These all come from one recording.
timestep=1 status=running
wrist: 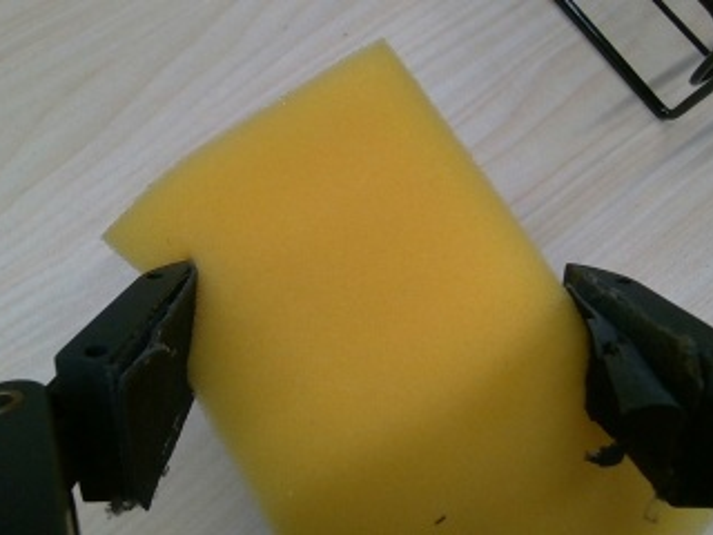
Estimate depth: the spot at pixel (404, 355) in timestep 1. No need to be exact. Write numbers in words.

Nine centimetres

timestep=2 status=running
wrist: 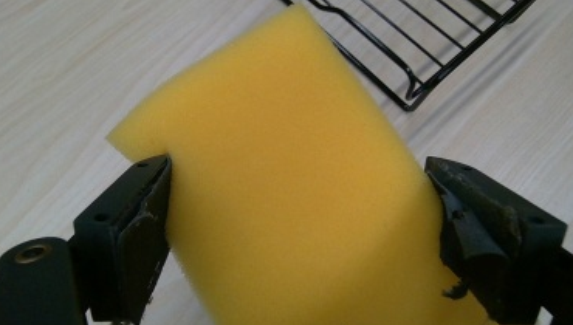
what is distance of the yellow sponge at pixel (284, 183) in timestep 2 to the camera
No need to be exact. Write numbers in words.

Ten centimetres

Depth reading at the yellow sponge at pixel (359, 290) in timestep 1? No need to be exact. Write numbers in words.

Ten centimetres

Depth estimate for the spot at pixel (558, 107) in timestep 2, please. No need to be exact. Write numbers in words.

Twenty-three centimetres

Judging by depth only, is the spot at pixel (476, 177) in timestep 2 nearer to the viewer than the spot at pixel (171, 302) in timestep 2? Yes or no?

Yes

